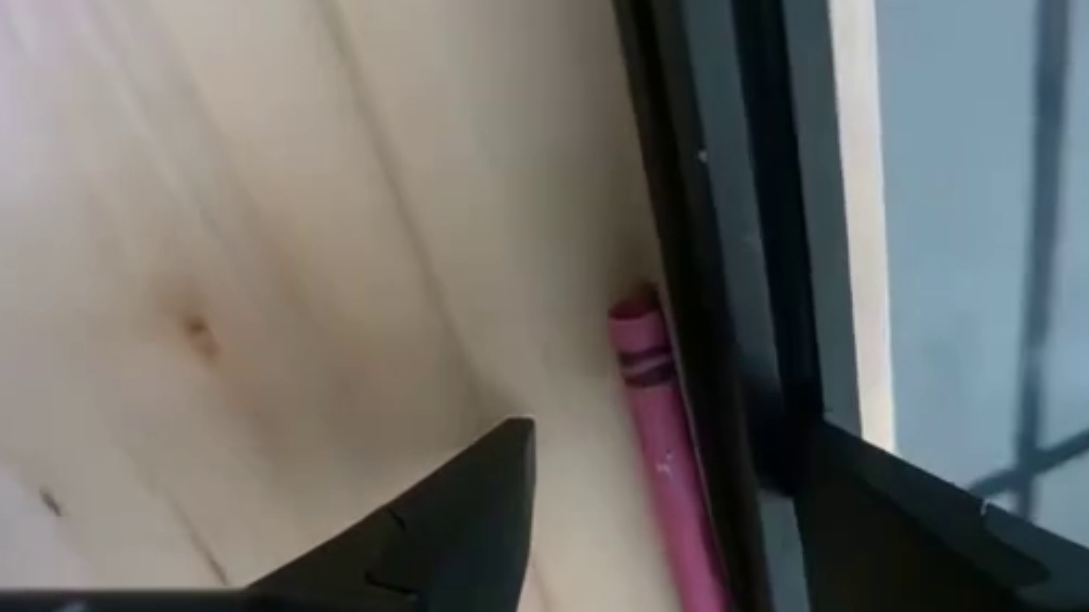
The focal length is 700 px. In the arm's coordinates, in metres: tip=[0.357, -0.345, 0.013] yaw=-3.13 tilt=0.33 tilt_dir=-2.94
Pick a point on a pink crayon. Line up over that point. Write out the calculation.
Pink crayon: at (634, 317)
Where the gripper would land: (670, 442)
Gap right in the image ~ -0.007 m
Gap up in the image ~ 0.021 m
Image right, in the arm's axes = (cos(yaw), sin(yaw)) = (cos(-3.13), sin(-3.13)) = (-1.000, -0.012)
Image up, in the arm's axes = (-sin(yaw), cos(yaw)) = (0.012, -1.000)
Move = gap right * image right + gap up * image up = -0.007 * (-1.000, -0.012) + 0.021 * (0.012, -1.000) = (0.007, -0.021) m
New position = tip + move = (0.357, -0.345) + (0.007, -0.021) = (0.364, -0.366) m
Distance to move = sqrt(0.007**2 + (-0.021)**2) = 0.022 m
Lined up before the move (within 0.02 m)? 0.022 >= 0.02, so no
